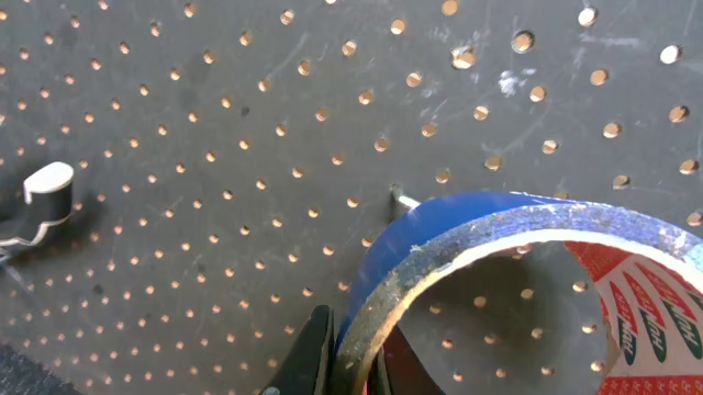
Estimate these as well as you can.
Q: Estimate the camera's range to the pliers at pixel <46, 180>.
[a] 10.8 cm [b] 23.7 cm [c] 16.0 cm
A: c
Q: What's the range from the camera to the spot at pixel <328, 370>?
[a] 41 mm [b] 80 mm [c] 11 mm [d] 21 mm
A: b
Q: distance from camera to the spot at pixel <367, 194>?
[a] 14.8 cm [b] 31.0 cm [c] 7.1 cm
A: a
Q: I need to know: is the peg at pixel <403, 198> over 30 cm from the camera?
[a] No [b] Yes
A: a
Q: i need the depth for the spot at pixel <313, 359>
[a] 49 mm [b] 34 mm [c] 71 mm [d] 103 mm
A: c
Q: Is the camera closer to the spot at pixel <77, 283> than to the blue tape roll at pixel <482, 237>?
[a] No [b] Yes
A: a
